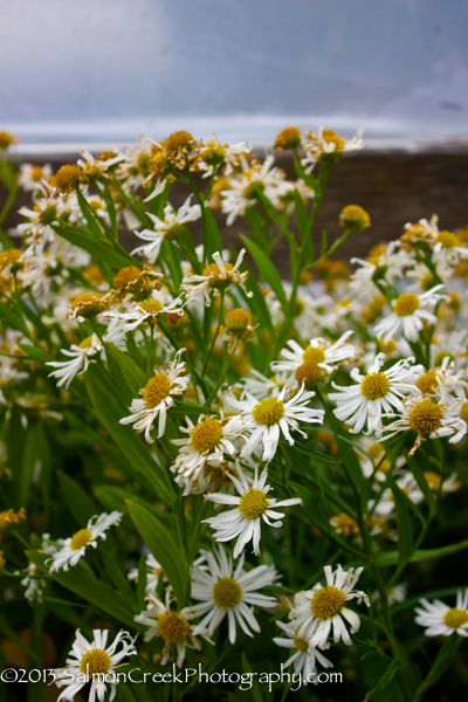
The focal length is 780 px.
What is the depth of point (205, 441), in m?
0.202
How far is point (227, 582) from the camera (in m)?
0.230
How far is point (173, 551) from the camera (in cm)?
21.5
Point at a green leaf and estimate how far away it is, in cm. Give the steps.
Location: (126, 435)
Opposite edges: (85, 373), (171, 502)
Span in pixels = √((171 - 85)² + (502 - 373)²) = 155 px
True span ≈ 4.6 cm
Depth = focal length × true span / span in pixels = 780 × 4.6 / 155 = 23.1 cm
